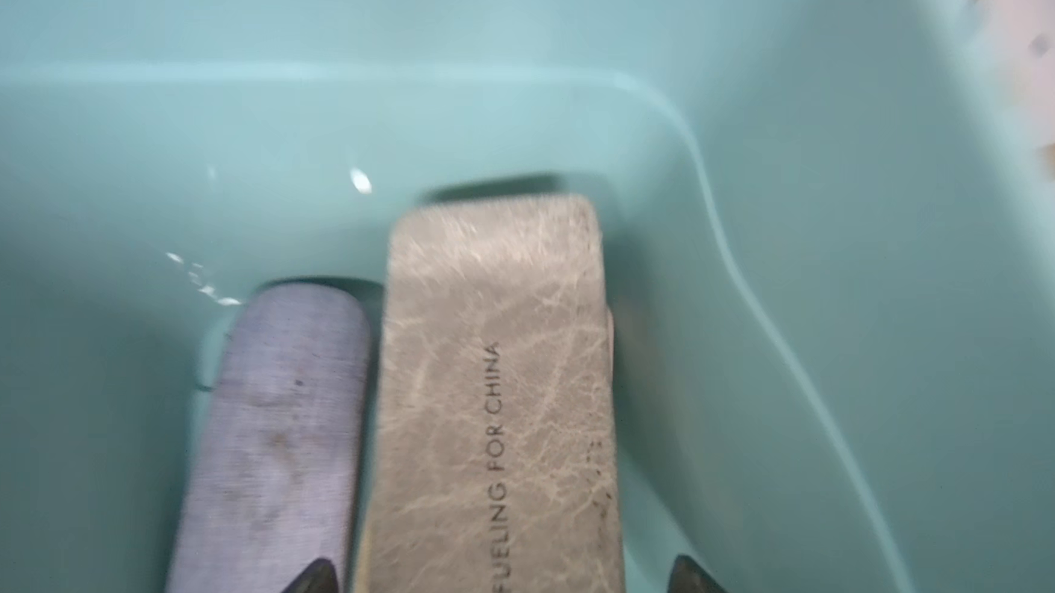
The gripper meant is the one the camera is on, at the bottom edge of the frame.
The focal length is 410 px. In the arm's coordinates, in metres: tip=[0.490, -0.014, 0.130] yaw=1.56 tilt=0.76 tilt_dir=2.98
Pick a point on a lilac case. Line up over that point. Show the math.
Lilac case: at (283, 415)
Going straight down, the gripper lands at: (504, 578)
Gap right in the image ≈ -0.079 m
Gap up in the image ≈ 0.043 m
Image right, in the arm's axes = (cos(yaw), sin(yaw)) = (cos(1.56), sin(1.56)) = (0.011, 1.000)
Image up, in the arm's axes = (-sin(yaw), cos(yaw)) = (-1.000, 0.011)
Move = gap right × image right + gap up × image up = -0.079 × (0.011, 1.000) + 0.043 × (-1.000, 0.011) = (-0.044, -0.079) m
Target = tip + move = (0.490, -0.014) + (-0.044, -0.079) = (0.446, -0.093) m
Length of the move = √((-0.044)² + (-0.079)²) = 0.090 m
Already lined up (within 0.02 m)? 0.090 ≥ 0.02, so no
